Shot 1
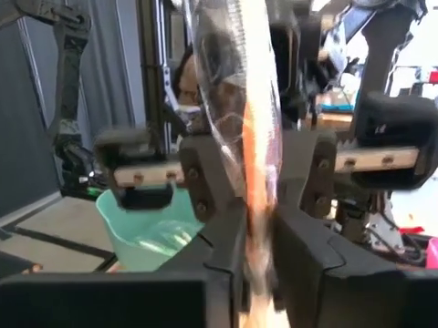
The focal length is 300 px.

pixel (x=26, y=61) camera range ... 2.1 meters.
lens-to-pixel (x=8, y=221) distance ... 2.2 meters.
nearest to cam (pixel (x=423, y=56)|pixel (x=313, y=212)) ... Pixel (x=313, y=212).
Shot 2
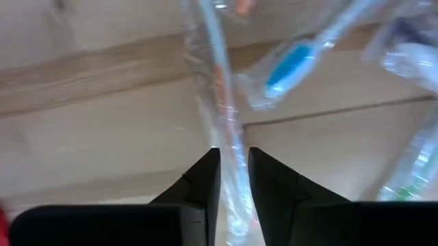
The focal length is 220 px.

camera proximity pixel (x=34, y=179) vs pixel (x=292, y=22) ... Pixel (x=292, y=22).
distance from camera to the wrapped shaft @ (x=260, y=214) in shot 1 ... 0.1 meters.
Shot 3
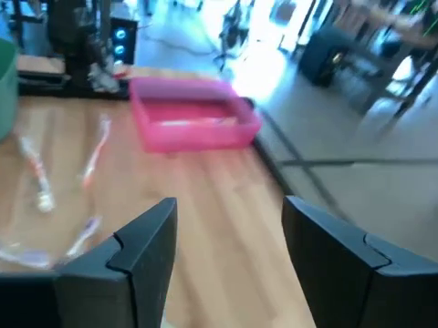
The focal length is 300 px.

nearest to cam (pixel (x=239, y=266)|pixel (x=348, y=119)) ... Pixel (x=239, y=266).
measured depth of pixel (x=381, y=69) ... 3.0 meters.
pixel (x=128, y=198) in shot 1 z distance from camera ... 0.2 meters.
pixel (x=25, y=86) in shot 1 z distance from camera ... 2.1 meters.
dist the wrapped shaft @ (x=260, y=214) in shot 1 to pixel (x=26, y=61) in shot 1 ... 2.5 meters.
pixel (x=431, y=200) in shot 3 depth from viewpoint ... 2.3 meters.
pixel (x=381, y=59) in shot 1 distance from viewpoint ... 0.4 meters.
